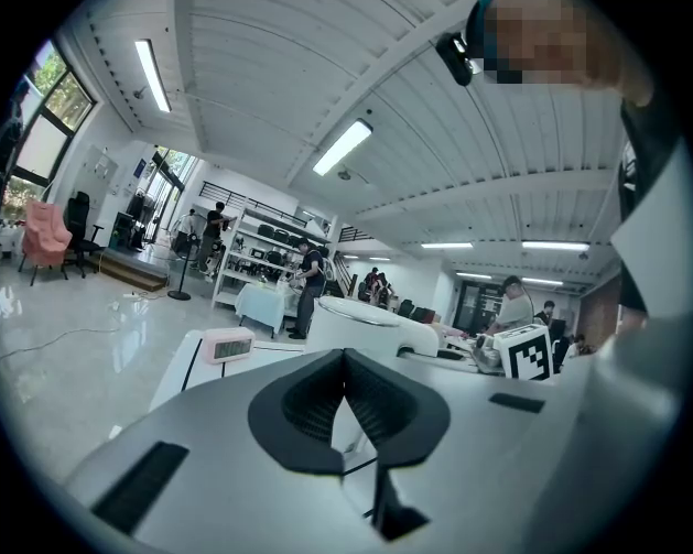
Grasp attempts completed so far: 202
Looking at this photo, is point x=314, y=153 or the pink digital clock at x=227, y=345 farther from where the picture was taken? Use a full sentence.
In terms of distance to the camera, between point x=314, y=153 and the pink digital clock at x=227, y=345 the larger belongs to point x=314, y=153.

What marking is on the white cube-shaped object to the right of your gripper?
It has a black-and-white square marker pattern, like a fiducial tag.

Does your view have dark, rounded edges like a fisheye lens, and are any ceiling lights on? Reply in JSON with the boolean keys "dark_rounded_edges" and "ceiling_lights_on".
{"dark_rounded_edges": true, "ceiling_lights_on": true}

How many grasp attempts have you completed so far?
202 grasp attempts

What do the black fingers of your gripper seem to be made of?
Rubber or soft plastic

